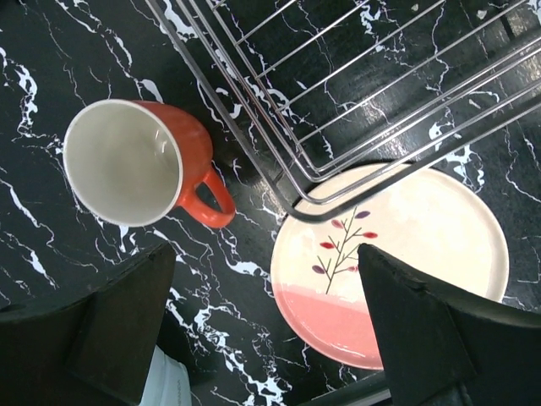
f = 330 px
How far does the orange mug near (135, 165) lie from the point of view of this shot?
About 10.8 inches.
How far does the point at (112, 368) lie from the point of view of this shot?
About 3.5 inches.
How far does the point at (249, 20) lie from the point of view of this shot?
About 10.6 inches.
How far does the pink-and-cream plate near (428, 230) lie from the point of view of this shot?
About 11.4 inches.
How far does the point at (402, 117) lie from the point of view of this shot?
About 10.8 inches.
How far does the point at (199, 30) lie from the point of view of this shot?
About 10.8 inches.
